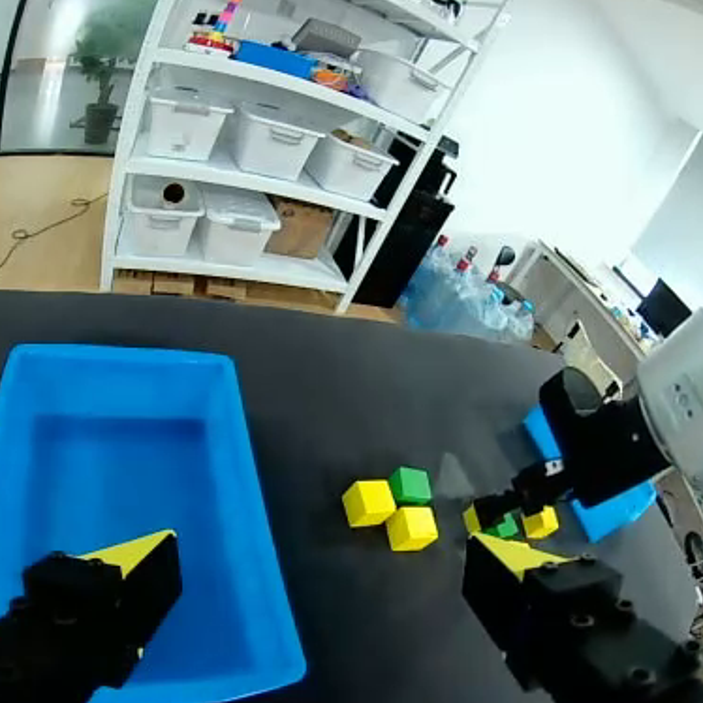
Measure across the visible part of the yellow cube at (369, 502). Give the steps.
Physical span ≈ 3.9 cm
Opposite edges: (345, 506), (391, 499)
Span in the image = √((391 − 345)² + (506 − 499)²) = 47 px
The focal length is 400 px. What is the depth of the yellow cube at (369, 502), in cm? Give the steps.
Depth = focal length × physical span ÷ span in the image = 400 × 3.9 ÷ 47 = 33.2 cm
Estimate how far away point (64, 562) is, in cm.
6.7
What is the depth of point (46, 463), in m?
0.243
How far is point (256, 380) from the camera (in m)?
0.392
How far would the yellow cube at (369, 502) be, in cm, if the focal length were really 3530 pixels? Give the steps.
Depth = focal length × physical span ÷ span in the image = 3530 × 3.9 ÷ 47 = 292.9 cm
